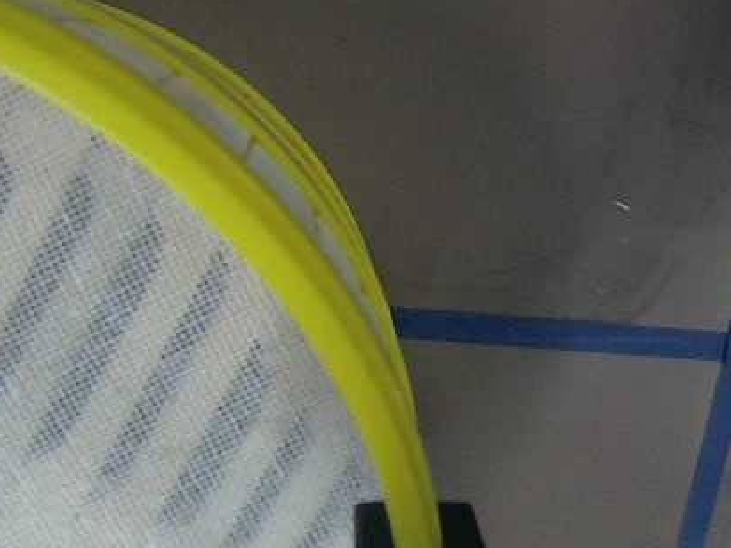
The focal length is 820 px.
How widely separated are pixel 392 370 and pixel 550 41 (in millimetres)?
143

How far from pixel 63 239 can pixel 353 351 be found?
5.8 cm

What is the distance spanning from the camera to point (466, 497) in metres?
0.269

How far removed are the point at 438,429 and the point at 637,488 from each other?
71 mm

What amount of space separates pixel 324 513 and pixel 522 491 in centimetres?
13.1

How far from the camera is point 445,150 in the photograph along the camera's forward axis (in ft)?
0.773

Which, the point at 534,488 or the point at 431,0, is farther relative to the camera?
the point at 534,488

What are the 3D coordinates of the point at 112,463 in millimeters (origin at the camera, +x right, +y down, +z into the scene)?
(-47, 35, 153)

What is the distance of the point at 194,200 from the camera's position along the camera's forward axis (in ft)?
0.342

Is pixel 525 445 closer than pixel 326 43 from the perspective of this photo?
No

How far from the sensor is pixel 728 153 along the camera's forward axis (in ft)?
0.799

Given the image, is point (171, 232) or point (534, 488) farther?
point (534, 488)

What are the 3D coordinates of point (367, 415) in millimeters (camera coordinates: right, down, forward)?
(0, 20, 118)

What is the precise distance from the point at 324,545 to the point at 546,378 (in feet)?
0.399

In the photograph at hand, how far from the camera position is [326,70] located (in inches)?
8.90

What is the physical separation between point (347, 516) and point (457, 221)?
11.0cm

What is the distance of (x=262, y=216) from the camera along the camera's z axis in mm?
107

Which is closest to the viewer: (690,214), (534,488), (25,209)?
(25,209)

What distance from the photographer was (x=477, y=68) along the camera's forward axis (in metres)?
0.230

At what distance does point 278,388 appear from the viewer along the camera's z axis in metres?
0.149

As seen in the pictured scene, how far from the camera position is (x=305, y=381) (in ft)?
0.484

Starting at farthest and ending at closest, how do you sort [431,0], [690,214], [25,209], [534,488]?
[534,488] > [690,214] > [431,0] > [25,209]

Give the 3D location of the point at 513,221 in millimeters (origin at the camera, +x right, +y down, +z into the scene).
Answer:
(44, -16, 243)
